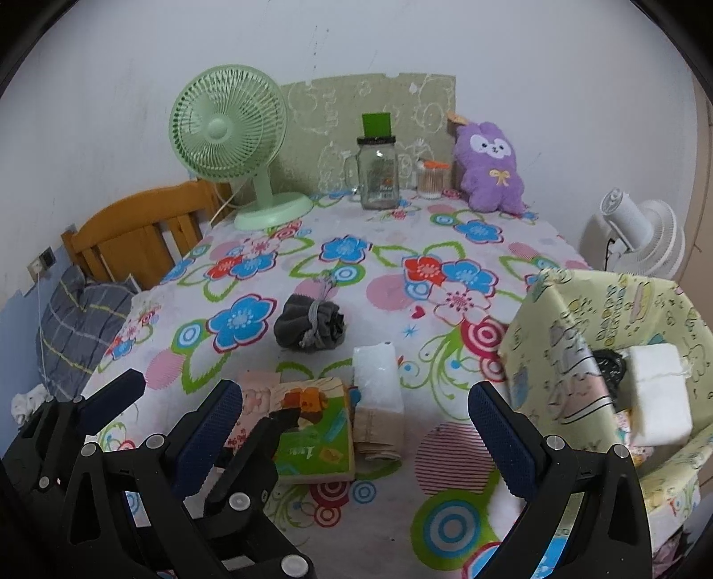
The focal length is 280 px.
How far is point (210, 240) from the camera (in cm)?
48.8
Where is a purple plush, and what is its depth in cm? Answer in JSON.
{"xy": [490, 163], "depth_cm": 42.9}
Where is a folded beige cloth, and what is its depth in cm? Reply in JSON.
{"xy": [379, 428], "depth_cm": 17.1}
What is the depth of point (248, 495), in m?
0.063
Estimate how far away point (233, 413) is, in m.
0.099
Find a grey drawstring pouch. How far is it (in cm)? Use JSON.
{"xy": [310, 325], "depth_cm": 22.7}
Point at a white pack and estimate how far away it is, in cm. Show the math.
Position in the image: (377, 379)
Opposite edges: (358, 402), (403, 401)
Size in pixels = sqrt((403 - 358)^2 + (402 - 401)^2) = 45 px
True size: about 3.1 cm
Distance from the camera = focal length * true size / size in pixels = 280 * 3.1 / 45 = 19.3 cm
